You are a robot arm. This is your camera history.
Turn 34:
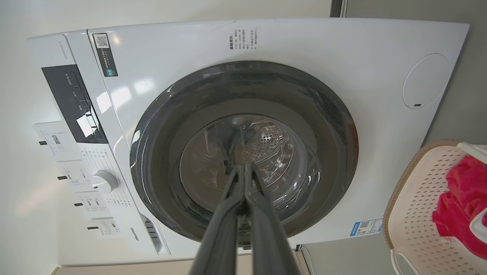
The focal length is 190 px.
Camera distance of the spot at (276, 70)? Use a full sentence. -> The z-distance from the camera to the spot at (276, 70) is 0.231 meters.
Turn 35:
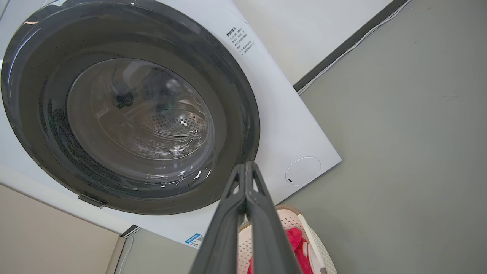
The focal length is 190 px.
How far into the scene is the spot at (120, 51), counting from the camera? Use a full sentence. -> The camera is separated from the spot at (120, 51) by 0.291 meters.
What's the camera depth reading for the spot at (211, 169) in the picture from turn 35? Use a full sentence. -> The depth of the spot at (211, 169) in the picture from turn 35 is 0.416 meters.
